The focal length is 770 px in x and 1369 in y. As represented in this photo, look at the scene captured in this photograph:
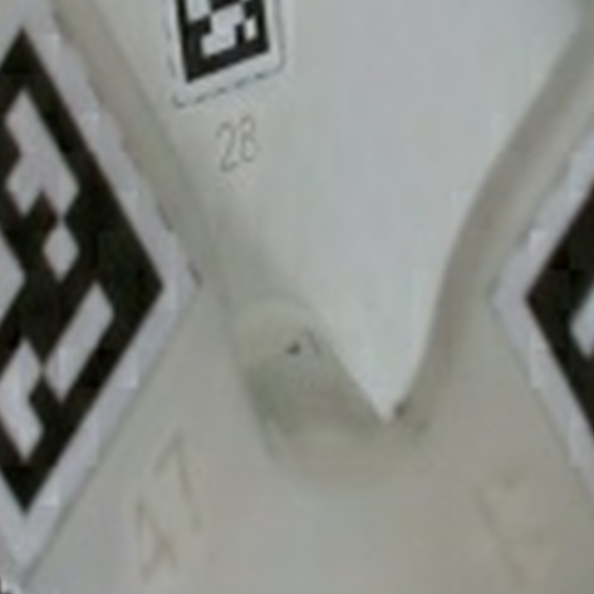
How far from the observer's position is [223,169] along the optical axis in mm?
182

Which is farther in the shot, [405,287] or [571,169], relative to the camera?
[405,287]

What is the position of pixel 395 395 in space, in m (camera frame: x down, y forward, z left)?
(0.013, 0.187, -0.024)

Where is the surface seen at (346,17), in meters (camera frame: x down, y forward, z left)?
(-0.037, 0.182, -0.011)

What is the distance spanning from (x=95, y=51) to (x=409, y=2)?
120mm

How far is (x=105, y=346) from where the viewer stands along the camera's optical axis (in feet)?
0.25

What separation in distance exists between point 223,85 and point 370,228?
0.130 feet

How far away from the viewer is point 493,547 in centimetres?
7.9

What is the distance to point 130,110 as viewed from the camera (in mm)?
76

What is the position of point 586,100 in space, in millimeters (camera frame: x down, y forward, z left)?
(-11, 78, -28)

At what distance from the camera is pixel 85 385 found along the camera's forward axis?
0.08m

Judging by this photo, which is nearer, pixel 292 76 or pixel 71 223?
pixel 71 223

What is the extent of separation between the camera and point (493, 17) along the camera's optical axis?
0.606 ft

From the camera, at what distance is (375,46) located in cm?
18.3

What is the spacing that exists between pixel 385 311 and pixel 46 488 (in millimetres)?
118

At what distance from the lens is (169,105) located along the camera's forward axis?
0.590 ft

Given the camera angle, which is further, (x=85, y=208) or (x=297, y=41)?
(x=297, y=41)

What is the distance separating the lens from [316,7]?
0.18 metres

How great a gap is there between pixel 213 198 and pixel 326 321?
0.03m

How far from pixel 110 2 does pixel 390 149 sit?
0.07 meters
